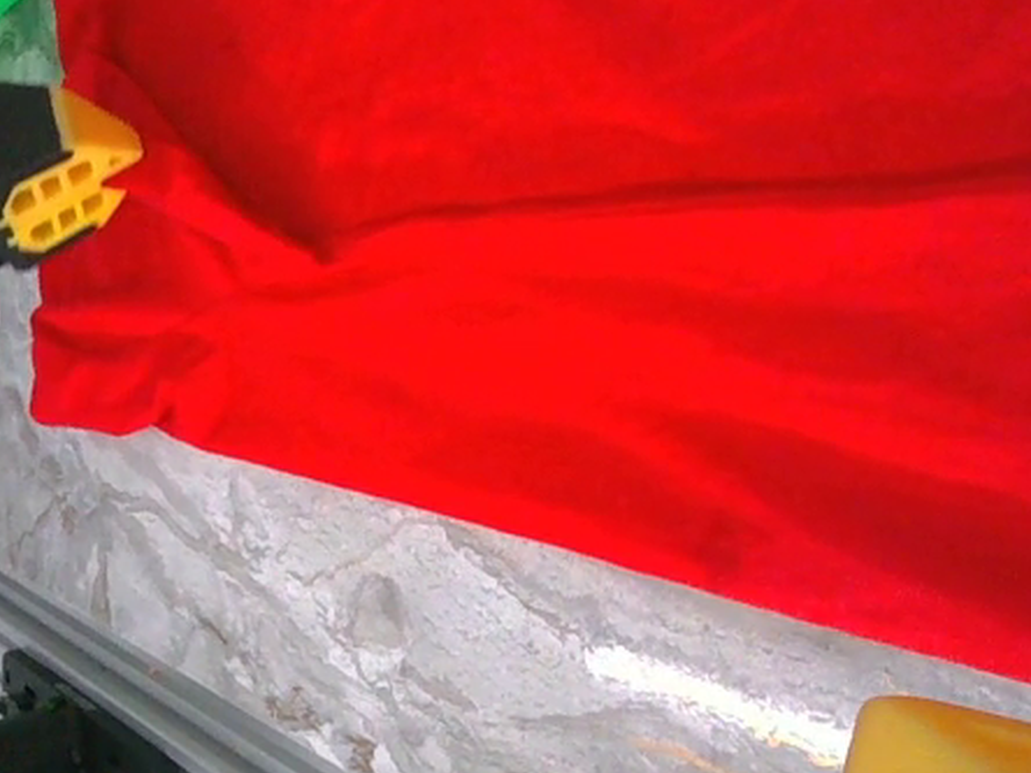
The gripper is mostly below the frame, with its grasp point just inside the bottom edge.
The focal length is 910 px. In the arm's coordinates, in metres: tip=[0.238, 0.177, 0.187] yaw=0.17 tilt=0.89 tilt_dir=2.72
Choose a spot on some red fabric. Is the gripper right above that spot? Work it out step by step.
Red fabric: pixel (651, 207)
Going straight down, the gripper lands at: (922, 547)
Error right in the picture ≈ -0.066 m
Error up in the picture ≈ 0.090 m
Picture right, in the arm's axes = (cos(yaw), sin(yaw)) = (cos(0.17), sin(0.17)) = (0.986, 0.169)
Picture up, in the arm's axes = (-sin(yaw), cos(yaw)) = (-0.169, 0.986)
Move = error right × picture right + error up × picture up = -0.066 × (0.986, 0.169) + 0.090 × (-0.169, 0.986) = (-0.080, 0.078) m
Target = tip + move = (0.238, 0.177) + (-0.080, 0.078) = (0.158, 0.255) m
Distance to move = √((-0.080)² + 0.078²) = 0.112 m
Lined up (within 0.02 m)? 0.112 ≥ 0.02, so no
